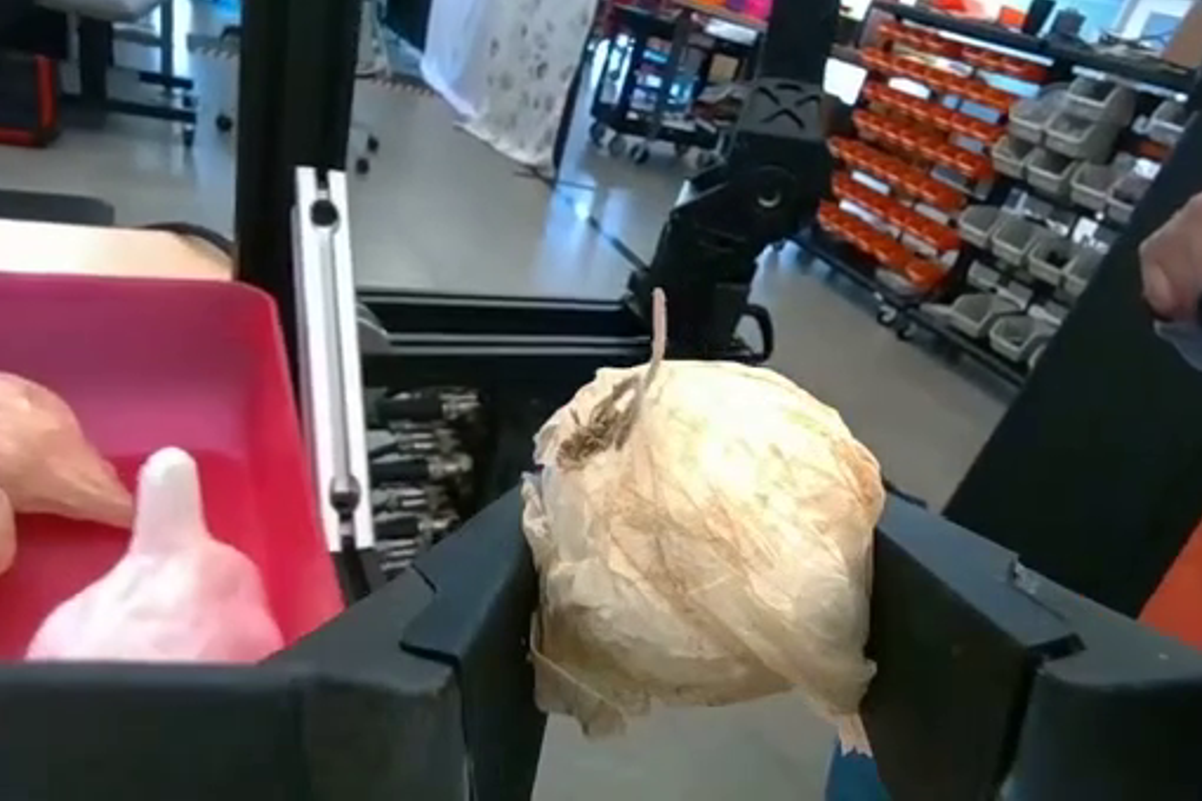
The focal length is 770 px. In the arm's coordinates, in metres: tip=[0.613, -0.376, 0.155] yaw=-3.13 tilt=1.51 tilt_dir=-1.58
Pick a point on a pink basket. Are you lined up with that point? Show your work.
Pink basket: pixel (95, 356)
Spot straight below the gripper: (689, 517)
Offset right in the image ≈ -0.179 m
Offset up in the image ≈ 0.155 m
Image right, in the arm's axes = (cos(yaw), sin(yaw)) = (cos(-3.13), sin(-3.13)) = (-1.000, -0.012)
Image up, in the arm's axes = (-sin(yaw), cos(yaw)) = (0.012, -1.000)
Move = offset right * image right + offset up * image up = -0.179 * (-1.000, -0.012) + 0.155 * (0.012, -1.000) = (0.181, -0.153) m
New position = tip + move = (0.613, -0.376) + (0.181, -0.153) = (0.794, -0.529) m
Length of the move = sqrt(0.181^2 + (-0.153)^2) = 0.237 m
Lined up (within 0.02 m)? 0.237 >= 0.02, so no
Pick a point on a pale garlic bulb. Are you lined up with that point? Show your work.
Pale garlic bulb: pixel (710, 540)
Spot straight below the gripper: (689, 517)
Offset right in the image ≈ -0.004 m
Offset up in the image ≈ -0.026 m
Image right, in the arm's axes = (cos(yaw), sin(yaw)) = (cos(-3.13), sin(-3.13)) = (-1.000, -0.012)
Image up, in the arm's axes = (-sin(yaw), cos(yaw)) = (0.012, -1.000)
Move = offset right * image right + offset up * image up = -0.004 * (-1.000, -0.012) + (-0.026) * (0.012, -1.000) = (0.004, 0.026) m
New position = tip + move = (0.613, -0.376) + (0.004, 0.026) = (0.617, -0.350) m
Length of the move = sqrt(0.004^2 + 0.026^2) = 0.026 m
Lined up (within 0.02 m)? 0.026 >= 0.02, so no
